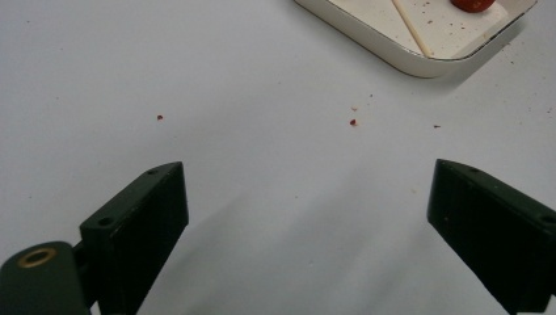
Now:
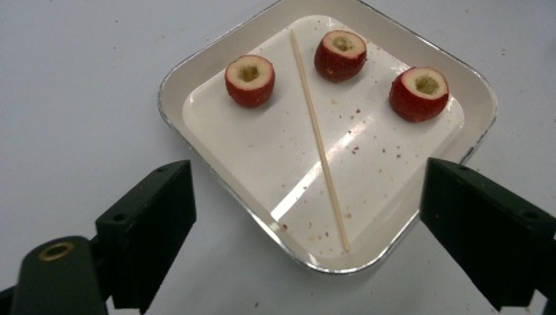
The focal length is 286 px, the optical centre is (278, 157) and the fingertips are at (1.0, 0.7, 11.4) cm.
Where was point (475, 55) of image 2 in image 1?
out of view
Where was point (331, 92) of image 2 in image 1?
out of view
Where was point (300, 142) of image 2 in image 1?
[388, 13]
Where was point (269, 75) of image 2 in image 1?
out of view
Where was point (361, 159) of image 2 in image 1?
[435, 26]
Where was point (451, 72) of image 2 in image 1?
out of view
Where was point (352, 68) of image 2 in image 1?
out of view
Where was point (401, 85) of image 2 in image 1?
out of view
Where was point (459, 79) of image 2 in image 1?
out of view
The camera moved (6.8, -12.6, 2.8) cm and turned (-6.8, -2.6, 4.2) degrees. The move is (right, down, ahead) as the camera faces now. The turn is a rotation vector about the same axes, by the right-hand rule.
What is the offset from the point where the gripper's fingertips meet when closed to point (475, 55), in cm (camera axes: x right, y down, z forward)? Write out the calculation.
Match in image 1: out of view, so can't triangulate
Depth by eye: about 19.6 cm
Right of the camera: about 13.7 cm
Down from the camera: about -7.1 cm
From the fingertips = (right, down, depth) - fingertips = (13.7, -7.1, 19.6) - (1.0, 0.7, 11.4) = (12.7, -7.8, 8.2) cm
If I closed now, would that point be between the fingertips? no
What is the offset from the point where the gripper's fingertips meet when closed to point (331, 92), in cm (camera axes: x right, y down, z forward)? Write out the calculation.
Match in image 1: out of view, so can't triangulate
Depth by eye: about 17.8 cm
Right of the camera = (x - centre x) * depth / focal length = (331 - 278) * 17.8 / 286 = 3.3 cm
Down from the camera = (y - centre y) * depth / focal length = (92 - 157) * 17.8 / 286 = -4.0 cm
From the fingertips = (right, down, depth) - fingertips = (3.3, -4.0, 17.8) - (1.0, 0.7, 11.4) = (2.3, -4.7, 6.4) cm
If I closed now, would that point be between the fingertips? no
